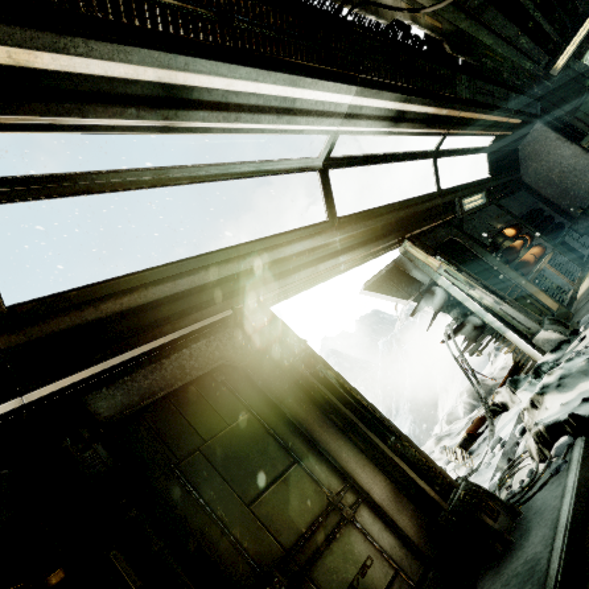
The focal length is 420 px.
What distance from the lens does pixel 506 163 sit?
1170 cm

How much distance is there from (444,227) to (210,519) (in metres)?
6.47

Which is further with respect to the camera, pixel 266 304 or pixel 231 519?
pixel 266 304

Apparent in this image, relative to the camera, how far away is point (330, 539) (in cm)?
272

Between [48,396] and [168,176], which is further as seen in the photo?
[168,176]

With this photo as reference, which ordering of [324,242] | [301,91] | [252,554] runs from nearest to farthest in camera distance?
[252,554] → [301,91] → [324,242]

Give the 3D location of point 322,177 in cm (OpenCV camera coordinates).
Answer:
(34, -137, 502)

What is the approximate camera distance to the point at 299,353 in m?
3.54

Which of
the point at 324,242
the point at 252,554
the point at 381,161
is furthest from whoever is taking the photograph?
the point at 381,161

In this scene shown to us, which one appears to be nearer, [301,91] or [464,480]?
[464,480]

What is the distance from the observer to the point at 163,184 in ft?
11.2

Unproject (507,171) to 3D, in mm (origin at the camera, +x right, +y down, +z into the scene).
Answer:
(6046, -3483, 11784)

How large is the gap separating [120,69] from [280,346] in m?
2.20

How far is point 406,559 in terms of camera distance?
281cm

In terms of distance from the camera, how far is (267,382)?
11.4 ft

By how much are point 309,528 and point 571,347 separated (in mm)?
4440

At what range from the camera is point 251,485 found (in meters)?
2.80

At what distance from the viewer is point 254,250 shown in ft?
13.5

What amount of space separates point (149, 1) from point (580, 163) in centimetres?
1328

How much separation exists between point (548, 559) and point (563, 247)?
9795mm

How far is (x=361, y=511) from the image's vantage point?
2.95m

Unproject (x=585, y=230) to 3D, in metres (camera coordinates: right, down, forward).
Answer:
(8.17, -1.79, 11.50)

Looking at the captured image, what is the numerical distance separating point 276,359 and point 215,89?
84.4 inches
